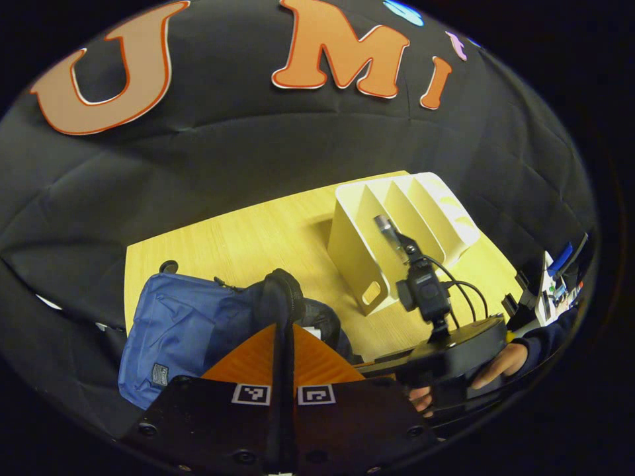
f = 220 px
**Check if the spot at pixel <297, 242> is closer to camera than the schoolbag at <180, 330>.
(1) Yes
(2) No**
2

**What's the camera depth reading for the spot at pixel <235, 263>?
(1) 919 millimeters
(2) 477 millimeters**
2

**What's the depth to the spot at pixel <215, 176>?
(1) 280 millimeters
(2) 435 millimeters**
2

